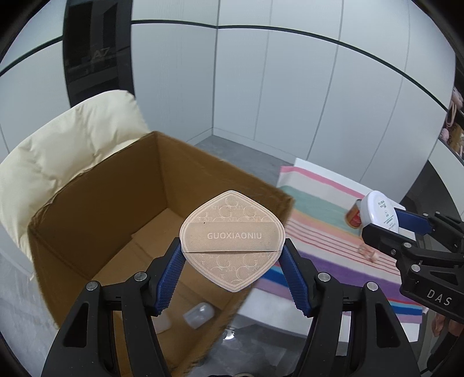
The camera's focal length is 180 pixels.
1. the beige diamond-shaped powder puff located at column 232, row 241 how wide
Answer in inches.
2.5
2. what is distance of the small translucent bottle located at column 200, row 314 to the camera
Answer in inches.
10.5
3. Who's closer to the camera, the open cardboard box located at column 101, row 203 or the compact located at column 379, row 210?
compact
